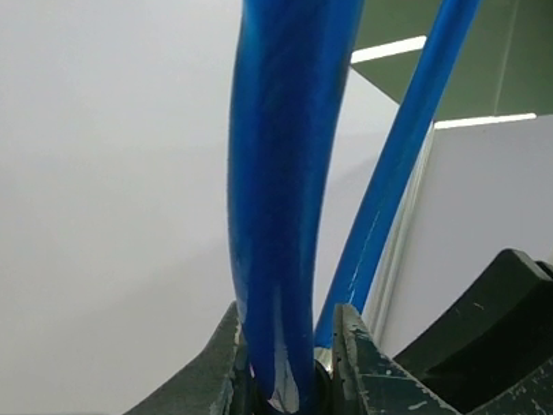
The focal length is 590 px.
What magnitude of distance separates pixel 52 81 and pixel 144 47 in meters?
0.142

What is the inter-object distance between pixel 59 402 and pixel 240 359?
73.9cm

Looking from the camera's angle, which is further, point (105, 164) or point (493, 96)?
point (493, 96)

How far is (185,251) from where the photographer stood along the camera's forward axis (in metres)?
0.879

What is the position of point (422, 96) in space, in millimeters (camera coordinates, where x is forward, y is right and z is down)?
(189, 47, -35)

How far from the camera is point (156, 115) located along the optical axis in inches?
33.28

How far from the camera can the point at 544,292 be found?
204 millimetres

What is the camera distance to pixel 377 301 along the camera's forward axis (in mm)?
1163

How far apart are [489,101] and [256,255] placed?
183.6cm

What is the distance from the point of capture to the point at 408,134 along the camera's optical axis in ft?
0.630

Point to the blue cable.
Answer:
(287,183)

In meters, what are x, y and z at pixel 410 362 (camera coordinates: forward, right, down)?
(0.212, 0.049, 0.057)

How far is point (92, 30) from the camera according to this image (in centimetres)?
78.2

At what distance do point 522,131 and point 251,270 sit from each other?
3.698ft

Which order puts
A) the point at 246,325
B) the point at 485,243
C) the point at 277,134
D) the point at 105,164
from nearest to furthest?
the point at 277,134 < the point at 246,325 < the point at 105,164 < the point at 485,243

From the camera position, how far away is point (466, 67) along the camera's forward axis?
66.43 inches

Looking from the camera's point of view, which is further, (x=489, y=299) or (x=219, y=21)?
(x=219, y=21)

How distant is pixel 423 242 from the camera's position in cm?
116.7
